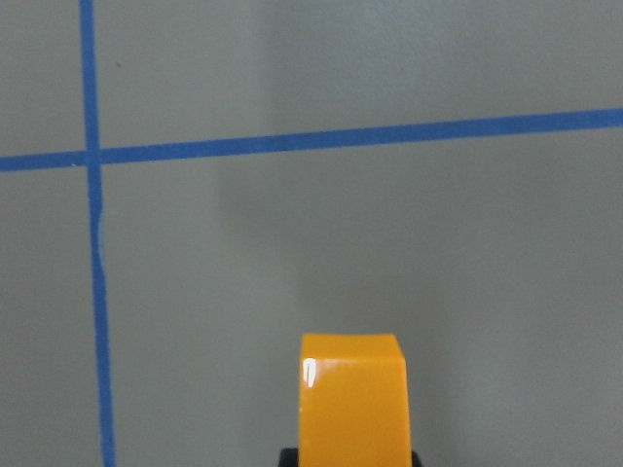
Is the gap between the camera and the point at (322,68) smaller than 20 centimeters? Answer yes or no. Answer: No.
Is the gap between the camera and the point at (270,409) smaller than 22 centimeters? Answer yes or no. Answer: No.
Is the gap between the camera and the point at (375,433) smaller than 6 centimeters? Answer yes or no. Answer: No.
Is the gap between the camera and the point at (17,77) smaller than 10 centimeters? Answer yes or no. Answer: No.
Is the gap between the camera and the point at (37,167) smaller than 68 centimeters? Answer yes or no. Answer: Yes.
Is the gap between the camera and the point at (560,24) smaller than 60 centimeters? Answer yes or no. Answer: Yes.
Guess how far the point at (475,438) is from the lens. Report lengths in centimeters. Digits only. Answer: 25.6
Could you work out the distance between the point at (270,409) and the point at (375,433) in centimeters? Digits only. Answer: 16.2
